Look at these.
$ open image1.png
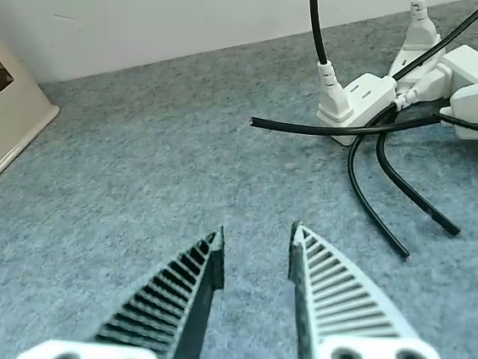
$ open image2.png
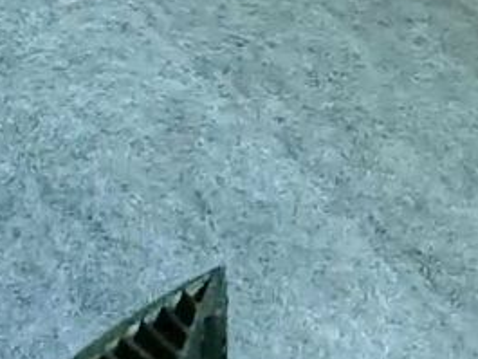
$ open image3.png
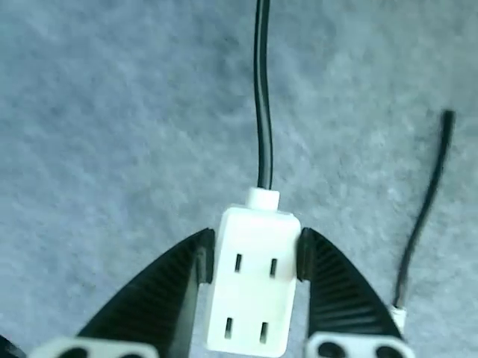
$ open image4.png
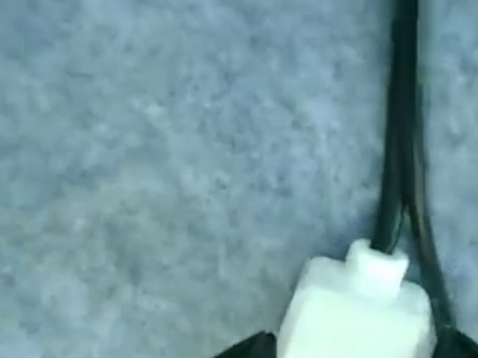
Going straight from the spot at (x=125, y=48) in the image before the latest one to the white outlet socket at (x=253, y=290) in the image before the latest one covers 12.3 cm.
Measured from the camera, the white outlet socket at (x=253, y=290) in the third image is 12.0 cm away.
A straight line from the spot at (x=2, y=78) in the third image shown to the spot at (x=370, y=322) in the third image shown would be 18.9 cm long.
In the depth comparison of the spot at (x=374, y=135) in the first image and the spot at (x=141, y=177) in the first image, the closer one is the spot at (x=374, y=135) in the first image.
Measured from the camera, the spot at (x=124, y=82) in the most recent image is 12.4 cm away.
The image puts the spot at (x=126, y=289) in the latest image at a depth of 14.5 cm.
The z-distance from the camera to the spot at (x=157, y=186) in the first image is 29.5 cm.
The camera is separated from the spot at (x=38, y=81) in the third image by 16.4 cm.
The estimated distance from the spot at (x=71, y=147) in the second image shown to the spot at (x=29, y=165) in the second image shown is 1.3 cm.
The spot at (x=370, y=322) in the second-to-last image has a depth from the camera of 8.3 cm.
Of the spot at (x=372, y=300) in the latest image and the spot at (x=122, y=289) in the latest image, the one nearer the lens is the spot at (x=372, y=300) in the latest image.
